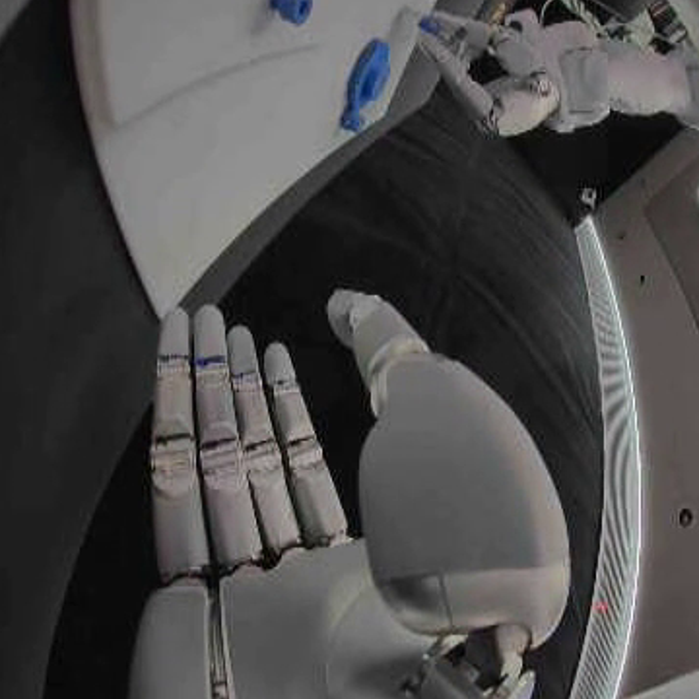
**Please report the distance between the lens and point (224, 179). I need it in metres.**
0.142 metres

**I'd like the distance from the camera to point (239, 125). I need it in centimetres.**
12.6 centimetres

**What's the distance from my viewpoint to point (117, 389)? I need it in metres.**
0.139 metres

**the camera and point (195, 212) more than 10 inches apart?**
no

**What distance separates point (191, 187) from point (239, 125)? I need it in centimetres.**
4.0 centimetres

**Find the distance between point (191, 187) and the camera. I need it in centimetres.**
12.0 centimetres

